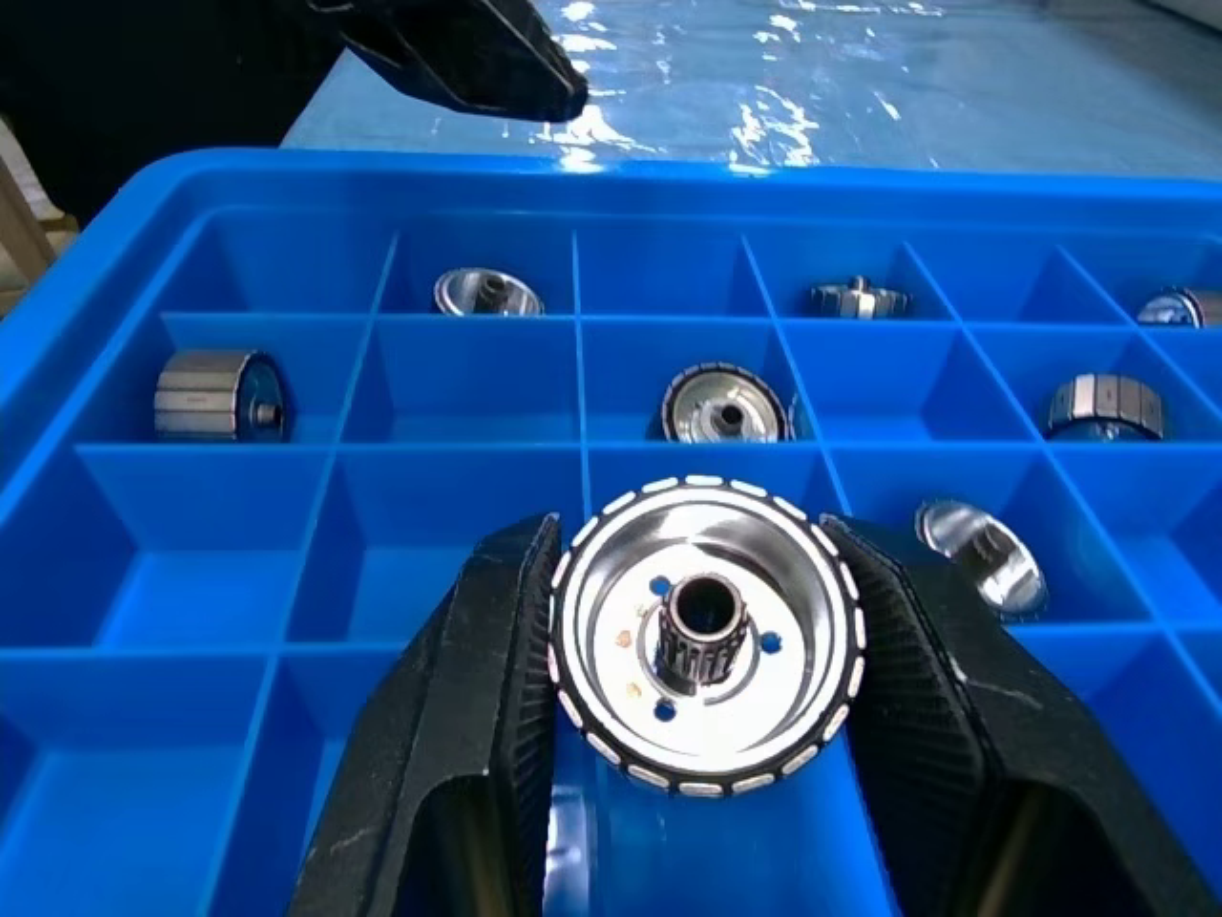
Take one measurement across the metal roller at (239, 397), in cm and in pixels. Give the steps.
Real span ≈ 3.1 cm
Edge pixels: (155, 397), (285, 397)
Apparent span = 285 − 155 = 130 px
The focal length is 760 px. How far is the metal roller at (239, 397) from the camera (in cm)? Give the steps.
Depth = focal length × real span / apparent span = 760 × 3.1 / 130 = 18.1 cm
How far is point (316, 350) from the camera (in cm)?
19.6
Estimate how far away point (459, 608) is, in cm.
7.6
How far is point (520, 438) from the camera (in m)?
0.205
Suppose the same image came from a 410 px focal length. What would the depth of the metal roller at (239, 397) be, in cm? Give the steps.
Depth = focal length × real span / apparent span = 410 × 3.1 / 130 = 9.8 cm
